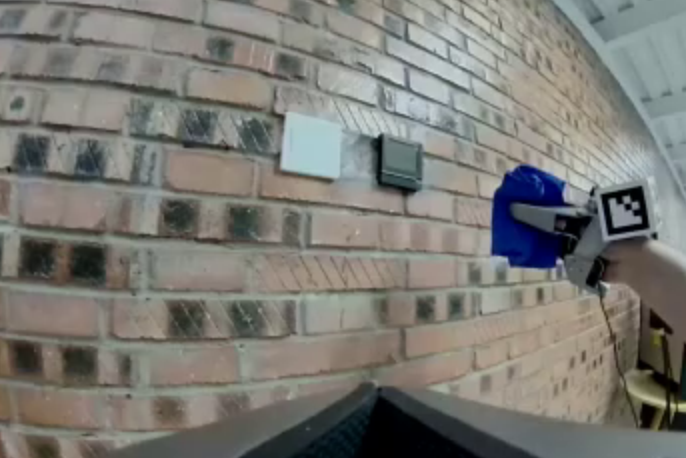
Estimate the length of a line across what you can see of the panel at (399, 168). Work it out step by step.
Physical size: about 9.0 cm
Edges: (399, 139), (399, 191)
Size in pixels = 191 - 139 = 52 px
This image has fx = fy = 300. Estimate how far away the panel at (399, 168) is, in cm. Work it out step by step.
Depth = focal length * physical size / size in pixels = 300 * 9.0 / 52 = 51.9 cm
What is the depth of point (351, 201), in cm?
45.4
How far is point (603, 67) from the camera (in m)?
1.350
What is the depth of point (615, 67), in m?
1.563
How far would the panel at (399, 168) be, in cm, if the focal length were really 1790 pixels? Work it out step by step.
Depth = focal length * physical size / size in pixels = 1790 * 9.0 / 52 = 309.8 cm
